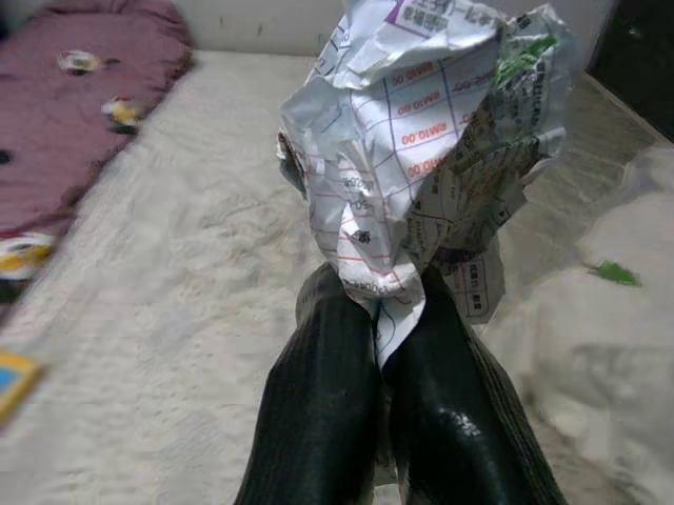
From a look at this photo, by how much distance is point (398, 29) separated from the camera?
64 mm

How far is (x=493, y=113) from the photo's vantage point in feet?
0.232

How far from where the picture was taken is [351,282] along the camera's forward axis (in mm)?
65

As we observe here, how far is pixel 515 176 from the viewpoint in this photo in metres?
0.080

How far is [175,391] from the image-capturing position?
1.576ft

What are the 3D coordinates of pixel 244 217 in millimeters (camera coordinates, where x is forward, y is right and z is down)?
(719, -153, -55)

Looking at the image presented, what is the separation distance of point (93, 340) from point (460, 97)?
0.581 meters

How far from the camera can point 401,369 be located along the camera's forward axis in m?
0.062

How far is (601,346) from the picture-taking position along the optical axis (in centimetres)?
42.1

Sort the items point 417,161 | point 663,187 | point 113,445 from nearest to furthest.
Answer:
point 417,161, point 113,445, point 663,187

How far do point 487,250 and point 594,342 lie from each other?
0.401 meters

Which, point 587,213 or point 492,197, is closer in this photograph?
point 492,197

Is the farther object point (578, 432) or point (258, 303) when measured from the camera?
point (258, 303)

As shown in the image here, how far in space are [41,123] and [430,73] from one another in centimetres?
105.3

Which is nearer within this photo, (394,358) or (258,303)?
(394,358)

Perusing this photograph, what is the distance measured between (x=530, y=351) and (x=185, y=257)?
48.3 centimetres

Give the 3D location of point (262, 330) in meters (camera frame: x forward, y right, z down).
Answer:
(0.546, -0.093, 0.104)

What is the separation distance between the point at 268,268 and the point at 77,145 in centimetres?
51.4

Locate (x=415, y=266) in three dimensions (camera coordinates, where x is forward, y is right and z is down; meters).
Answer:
(0.067, 0.013, 0.003)

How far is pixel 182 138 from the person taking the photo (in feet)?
2.982

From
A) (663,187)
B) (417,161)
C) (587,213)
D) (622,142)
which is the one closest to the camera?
(417,161)

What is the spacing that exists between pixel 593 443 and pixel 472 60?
498mm

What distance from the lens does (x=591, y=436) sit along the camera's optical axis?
17.12 inches
